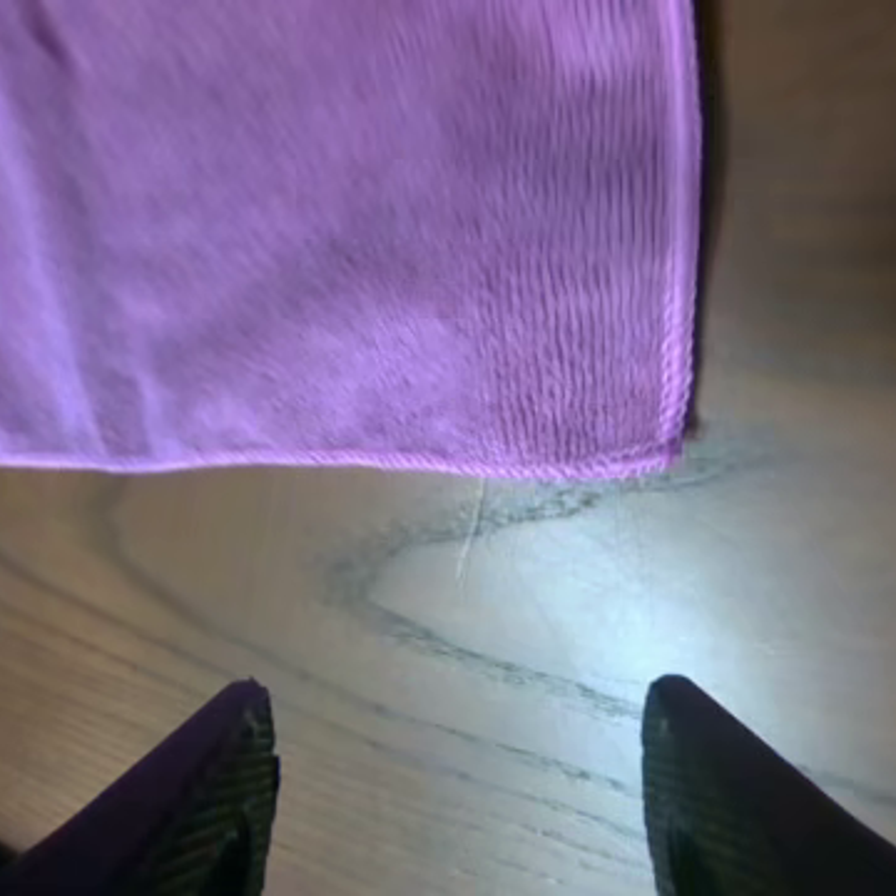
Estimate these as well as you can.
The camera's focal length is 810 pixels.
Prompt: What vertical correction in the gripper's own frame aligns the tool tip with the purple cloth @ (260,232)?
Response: Up by 0.038 m

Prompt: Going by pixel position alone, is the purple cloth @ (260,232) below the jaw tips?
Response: No

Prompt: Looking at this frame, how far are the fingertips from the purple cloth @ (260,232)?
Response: About 0.134 m

